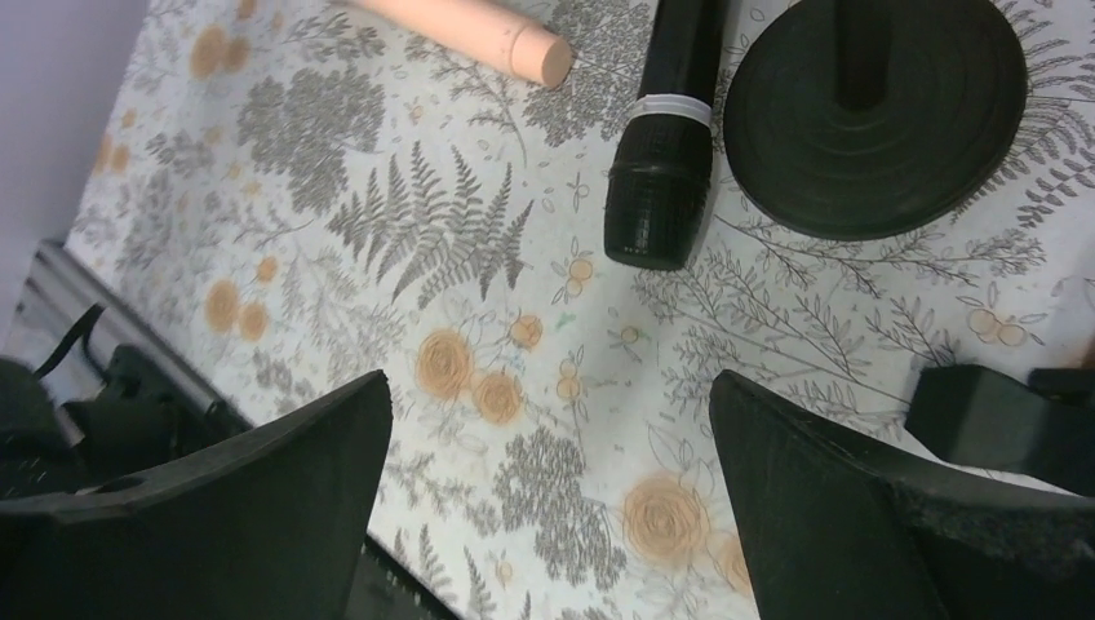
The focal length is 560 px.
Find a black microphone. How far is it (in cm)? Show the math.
Pixel: (659, 173)
Endpoints: (626, 127), (711, 137)
Size in the image = √((711 − 626)² + (137 − 127)²) = 86 px
Actual size ≈ 3.6 cm
Depth = focal length × actual size / size in the image = 560 × 3.6 / 86 = 23.4 cm
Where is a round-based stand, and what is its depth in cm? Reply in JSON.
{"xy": [876, 97], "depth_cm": 20.9}
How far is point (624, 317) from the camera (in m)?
0.274
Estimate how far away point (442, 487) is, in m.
0.312
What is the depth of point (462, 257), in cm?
32.2
